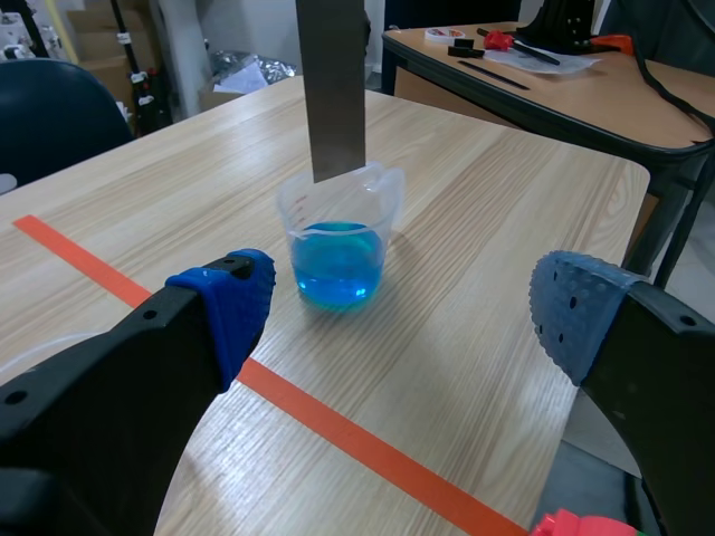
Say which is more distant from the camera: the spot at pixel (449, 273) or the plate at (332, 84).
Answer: the spot at pixel (449, 273)
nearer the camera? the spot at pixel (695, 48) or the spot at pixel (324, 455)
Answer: the spot at pixel (324, 455)
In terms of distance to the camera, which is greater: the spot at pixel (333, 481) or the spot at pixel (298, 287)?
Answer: the spot at pixel (298, 287)
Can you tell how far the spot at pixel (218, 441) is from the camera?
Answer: 280 millimeters
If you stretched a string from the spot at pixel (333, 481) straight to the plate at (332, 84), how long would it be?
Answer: 247 millimeters
